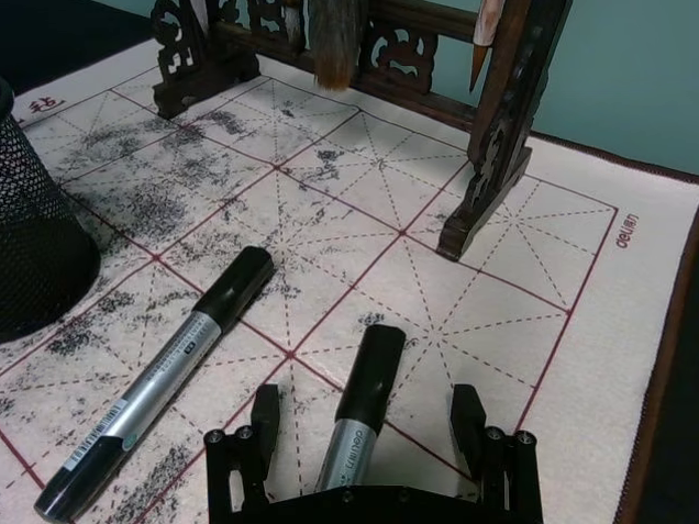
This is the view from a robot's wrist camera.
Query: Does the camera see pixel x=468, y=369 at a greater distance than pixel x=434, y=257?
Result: no
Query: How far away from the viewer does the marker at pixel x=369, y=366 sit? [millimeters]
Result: 178 mm
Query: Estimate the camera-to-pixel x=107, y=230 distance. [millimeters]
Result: 254 mm
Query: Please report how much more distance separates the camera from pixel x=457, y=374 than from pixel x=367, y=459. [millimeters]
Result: 34 mm
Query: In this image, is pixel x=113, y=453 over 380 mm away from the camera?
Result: no
